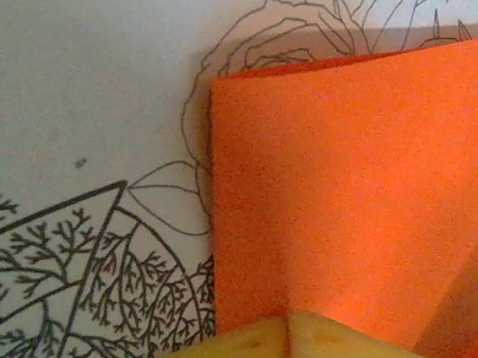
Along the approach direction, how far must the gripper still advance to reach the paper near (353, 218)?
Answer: about 1.1 centimetres
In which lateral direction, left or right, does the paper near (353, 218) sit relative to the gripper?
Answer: right
